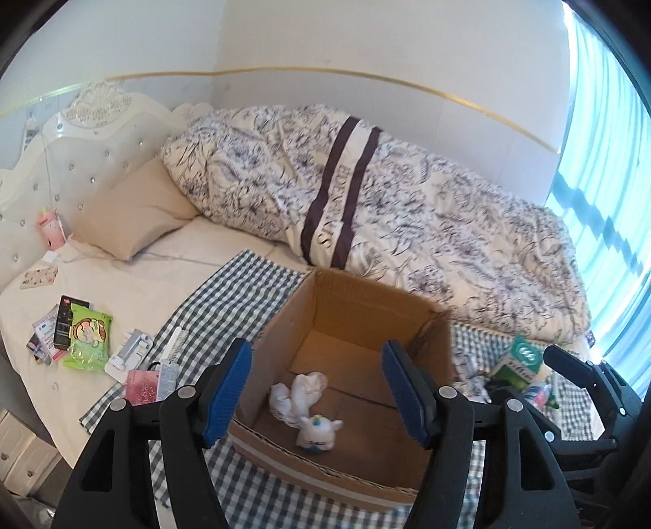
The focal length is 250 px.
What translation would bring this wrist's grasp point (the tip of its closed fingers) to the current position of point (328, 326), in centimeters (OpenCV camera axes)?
(2.4, 5.1, 31.7)

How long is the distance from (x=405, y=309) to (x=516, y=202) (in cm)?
72.4

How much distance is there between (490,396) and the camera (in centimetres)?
34.1

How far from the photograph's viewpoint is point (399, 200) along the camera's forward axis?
27.94 inches

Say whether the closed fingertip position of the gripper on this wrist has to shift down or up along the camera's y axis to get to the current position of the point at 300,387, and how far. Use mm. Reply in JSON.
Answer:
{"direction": "down", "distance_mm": 118}

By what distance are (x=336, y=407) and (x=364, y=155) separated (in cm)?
70.0

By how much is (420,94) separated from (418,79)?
3.27 inches

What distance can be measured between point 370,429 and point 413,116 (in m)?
1.245

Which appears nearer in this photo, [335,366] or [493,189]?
[335,366]

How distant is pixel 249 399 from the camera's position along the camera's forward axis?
26.9 centimetres

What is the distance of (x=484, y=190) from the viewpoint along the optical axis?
667mm

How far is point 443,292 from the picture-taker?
20.26 inches

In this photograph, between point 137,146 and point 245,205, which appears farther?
point 137,146

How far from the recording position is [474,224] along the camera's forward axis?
65.1cm

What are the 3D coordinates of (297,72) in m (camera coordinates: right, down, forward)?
(-0.093, -1.082, 0.981)

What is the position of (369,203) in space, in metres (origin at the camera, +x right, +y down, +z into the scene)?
(0.161, -0.226, 0.711)

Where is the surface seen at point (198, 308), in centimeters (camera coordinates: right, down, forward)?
(-22.8, 5.7, 45.3)

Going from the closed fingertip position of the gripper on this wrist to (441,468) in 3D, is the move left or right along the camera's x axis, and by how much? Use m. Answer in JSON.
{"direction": "right", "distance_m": 0.033}

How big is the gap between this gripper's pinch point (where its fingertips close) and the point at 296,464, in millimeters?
132

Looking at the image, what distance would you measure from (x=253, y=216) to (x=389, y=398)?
52.1 cm

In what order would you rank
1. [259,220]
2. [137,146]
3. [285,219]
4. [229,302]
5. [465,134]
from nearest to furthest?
1. [229,302]
2. [285,219]
3. [259,220]
4. [137,146]
5. [465,134]

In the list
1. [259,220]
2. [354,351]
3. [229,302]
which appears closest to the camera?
[354,351]

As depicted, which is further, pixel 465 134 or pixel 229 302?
pixel 465 134

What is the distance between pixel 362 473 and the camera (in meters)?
0.267

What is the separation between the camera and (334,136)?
0.704m

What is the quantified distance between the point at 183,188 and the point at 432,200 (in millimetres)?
788

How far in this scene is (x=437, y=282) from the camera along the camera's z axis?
1.721 feet
